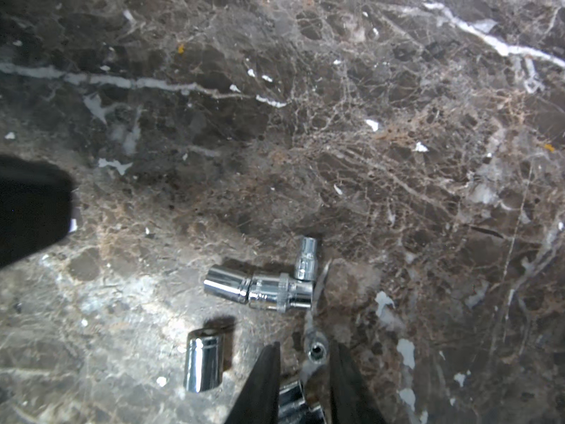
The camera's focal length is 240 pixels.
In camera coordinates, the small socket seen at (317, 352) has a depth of 115mm.
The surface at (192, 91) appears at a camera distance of 141mm.
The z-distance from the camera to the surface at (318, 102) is 134mm.
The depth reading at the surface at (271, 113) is 135mm.
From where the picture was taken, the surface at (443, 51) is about 133mm away.
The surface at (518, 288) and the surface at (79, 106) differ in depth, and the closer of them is the surface at (518, 288).
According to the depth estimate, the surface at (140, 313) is 125mm from the camera.
